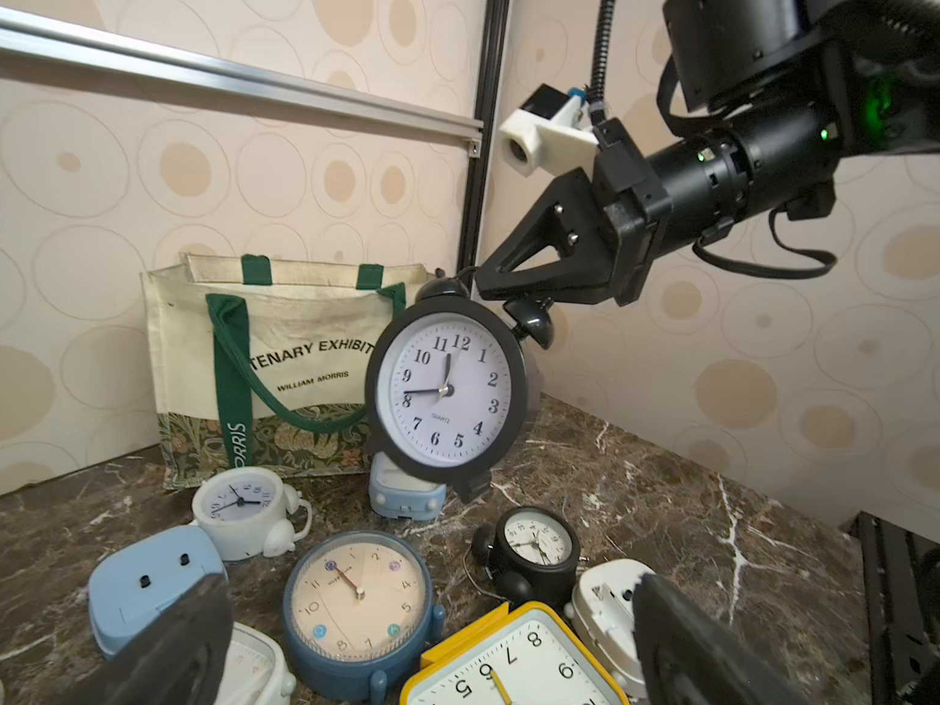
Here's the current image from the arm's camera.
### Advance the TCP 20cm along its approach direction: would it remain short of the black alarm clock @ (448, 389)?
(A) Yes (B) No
(B) No

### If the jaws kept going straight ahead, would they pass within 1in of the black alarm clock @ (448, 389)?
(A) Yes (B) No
(B) No

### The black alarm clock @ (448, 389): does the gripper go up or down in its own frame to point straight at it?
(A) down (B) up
(A) down

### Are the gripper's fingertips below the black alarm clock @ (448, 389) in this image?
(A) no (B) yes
(B) yes

